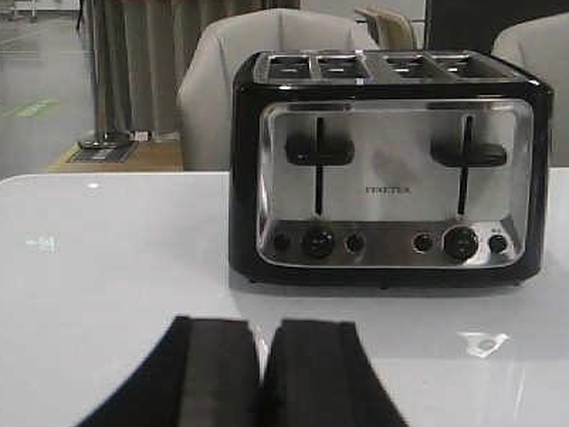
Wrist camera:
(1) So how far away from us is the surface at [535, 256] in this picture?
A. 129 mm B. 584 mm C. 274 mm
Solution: B. 584 mm
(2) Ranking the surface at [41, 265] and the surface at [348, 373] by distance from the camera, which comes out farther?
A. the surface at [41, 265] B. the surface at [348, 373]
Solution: A. the surface at [41, 265]
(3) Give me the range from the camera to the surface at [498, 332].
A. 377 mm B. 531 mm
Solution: B. 531 mm
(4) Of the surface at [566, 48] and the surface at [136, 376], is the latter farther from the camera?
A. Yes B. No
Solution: B. No
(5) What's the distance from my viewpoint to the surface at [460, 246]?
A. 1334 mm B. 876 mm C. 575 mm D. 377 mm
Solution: C. 575 mm
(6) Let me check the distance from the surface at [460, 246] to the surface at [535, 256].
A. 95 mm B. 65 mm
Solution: B. 65 mm
